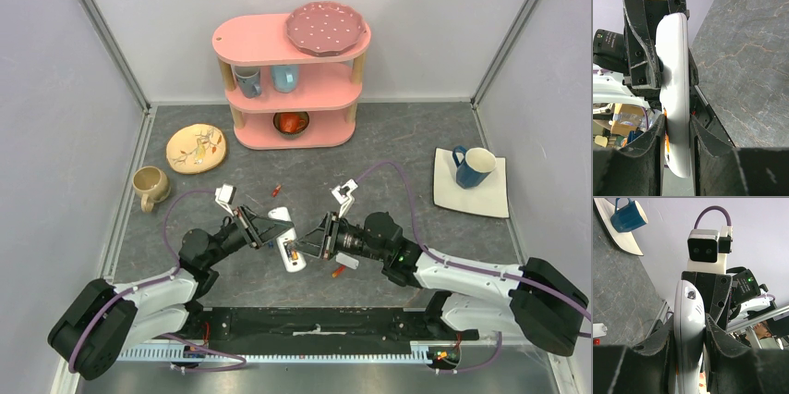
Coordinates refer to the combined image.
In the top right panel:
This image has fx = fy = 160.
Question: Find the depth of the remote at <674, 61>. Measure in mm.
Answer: 113 mm.

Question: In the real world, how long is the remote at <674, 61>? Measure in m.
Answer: 0.134 m.

